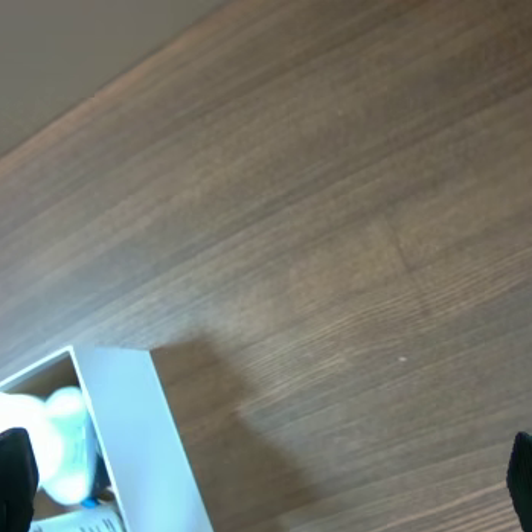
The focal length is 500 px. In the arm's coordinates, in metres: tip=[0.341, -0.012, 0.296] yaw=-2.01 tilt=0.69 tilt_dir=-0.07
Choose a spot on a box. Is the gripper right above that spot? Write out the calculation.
Box: pixel (115, 375)
Going straight down, the gripper lands at: (400, 398)
Gap right in the picture ≈ -0.216 m
Gap up in the picture ≈ 0.015 m
Picture right, in the arm's axes = (cos(yaw), sin(yaw)) = (cos(-2.01), sin(-2.01)) = (-0.425, -0.905)
Picture up, in the arm's axes = (-sin(yaw), cos(yaw)) = (0.905, -0.425)
Move = gap right · picture right + gap up · picture up = -0.216 · (-0.425, -0.905) + 0.015 · (0.905, -0.425) = (0.105, 0.189) m
Goal = tip + move = (0.341, -0.012) + (0.105, 0.189) = (0.446, 0.177) m
Length of the move = √(0.105² + 0.189²) = 0.216 m
Lined up (within 0.02 m)? 0.216 ≥ 0.02, so no
